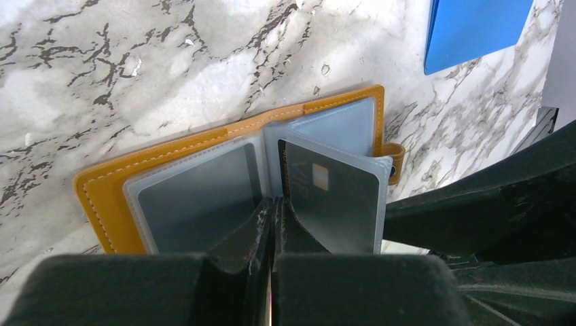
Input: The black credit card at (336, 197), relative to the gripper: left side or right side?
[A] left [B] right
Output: B
